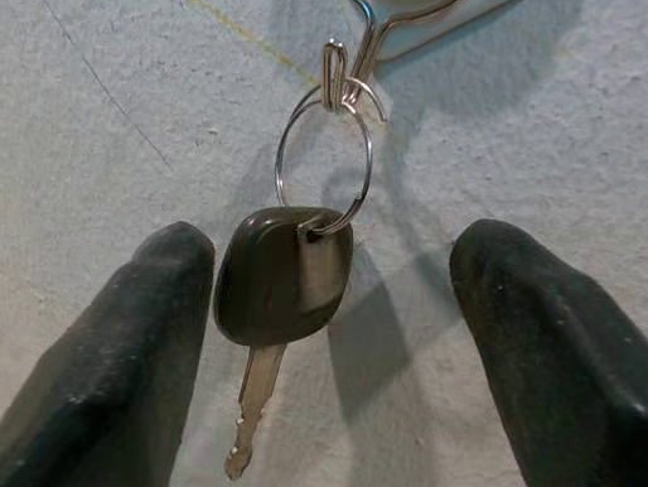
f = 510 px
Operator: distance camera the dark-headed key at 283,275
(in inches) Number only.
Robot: 4.1
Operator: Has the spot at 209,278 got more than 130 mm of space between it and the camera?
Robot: No.
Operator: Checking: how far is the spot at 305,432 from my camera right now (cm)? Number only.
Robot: 15.2
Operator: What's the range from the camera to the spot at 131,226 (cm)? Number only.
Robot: 15.6
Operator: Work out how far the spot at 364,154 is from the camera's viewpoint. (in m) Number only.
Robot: 0.121
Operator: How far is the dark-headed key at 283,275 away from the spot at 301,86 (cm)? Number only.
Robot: 4.7
